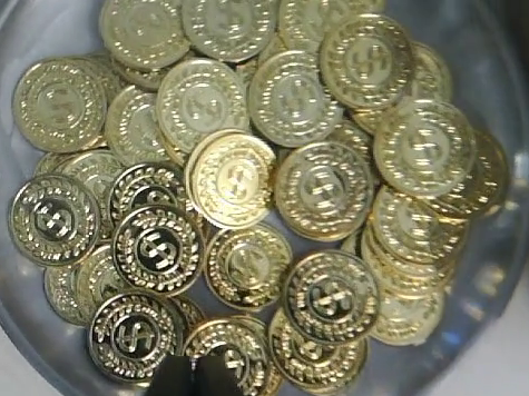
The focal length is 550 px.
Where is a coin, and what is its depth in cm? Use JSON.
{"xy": [54, 214], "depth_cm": 19.9}
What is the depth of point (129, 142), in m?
0.199
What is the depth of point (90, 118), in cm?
20.0
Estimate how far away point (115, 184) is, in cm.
19.7
